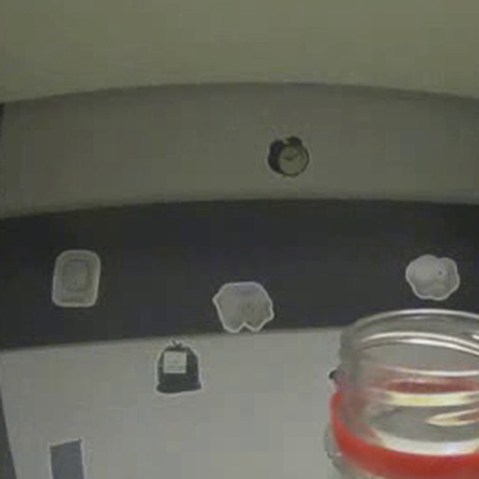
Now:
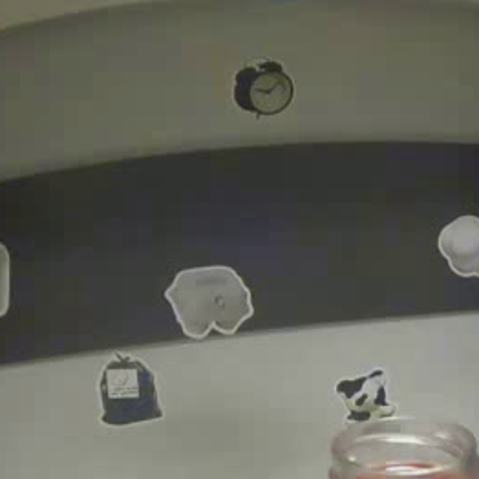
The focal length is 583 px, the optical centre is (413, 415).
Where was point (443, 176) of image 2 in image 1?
[414, 224]
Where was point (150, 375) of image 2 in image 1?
[196, 358]
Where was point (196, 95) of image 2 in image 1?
[239, 159]
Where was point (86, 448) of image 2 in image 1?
[140, 411]
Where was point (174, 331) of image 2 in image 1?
[216, 327]
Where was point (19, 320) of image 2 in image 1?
[98, 311]
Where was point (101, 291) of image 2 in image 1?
[161, 295]
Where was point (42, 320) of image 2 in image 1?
[119, 313]
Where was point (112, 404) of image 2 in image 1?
[165, 378]
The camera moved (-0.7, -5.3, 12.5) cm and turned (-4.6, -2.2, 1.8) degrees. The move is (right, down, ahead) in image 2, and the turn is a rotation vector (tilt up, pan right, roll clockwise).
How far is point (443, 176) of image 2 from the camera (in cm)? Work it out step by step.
Match in image 1: (414, 224)
Lens distortion: too large to triangulate
Depth by eye ≈ 31.6 cm
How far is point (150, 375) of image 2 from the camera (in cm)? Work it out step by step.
Match in image 1: (196, 358)
Lens distortion: too large to triangulate
Depth by eye ≈ 29.9 cm
